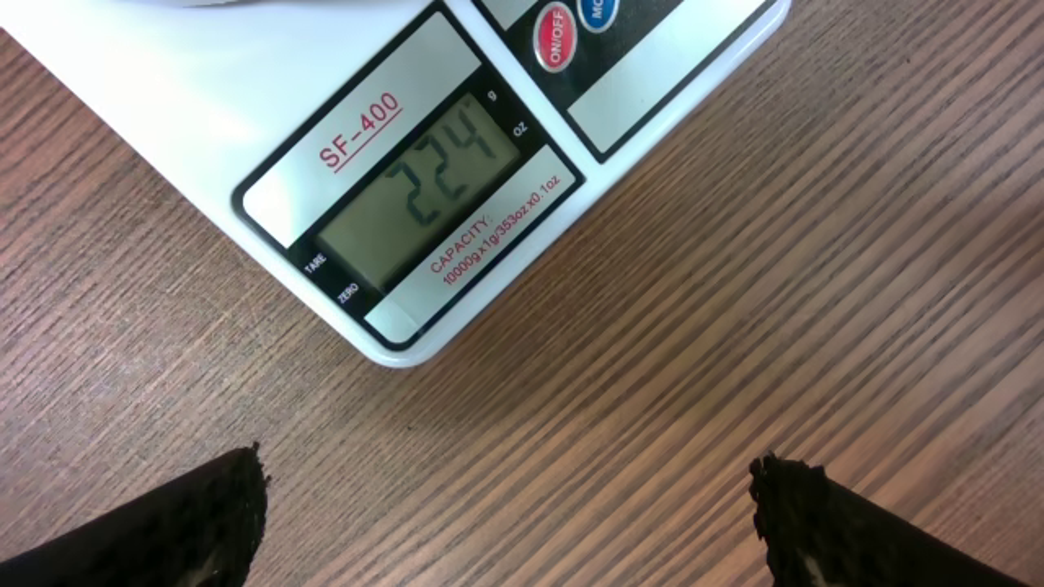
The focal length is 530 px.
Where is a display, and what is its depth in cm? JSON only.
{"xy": [429, 186], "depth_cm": 13.0}
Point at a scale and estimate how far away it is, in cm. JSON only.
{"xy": [393, 136], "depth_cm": 12.5}
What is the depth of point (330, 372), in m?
0.154
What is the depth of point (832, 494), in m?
0.079
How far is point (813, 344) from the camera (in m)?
0.175
